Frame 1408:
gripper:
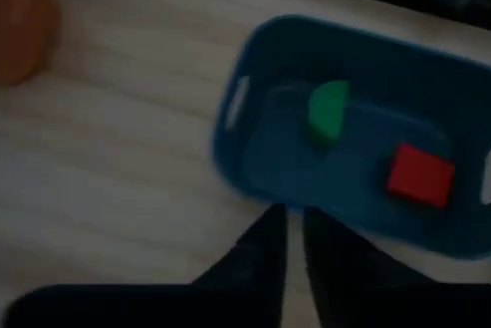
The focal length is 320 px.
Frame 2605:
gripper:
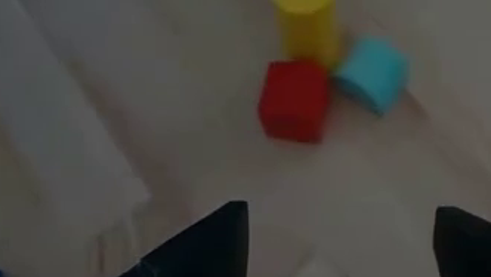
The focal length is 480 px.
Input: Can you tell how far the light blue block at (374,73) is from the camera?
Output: 25.0 centimeters
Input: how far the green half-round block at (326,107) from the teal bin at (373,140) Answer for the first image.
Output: 4.6 centimeters
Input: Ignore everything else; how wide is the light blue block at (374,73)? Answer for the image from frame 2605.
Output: 3.6 centimeters
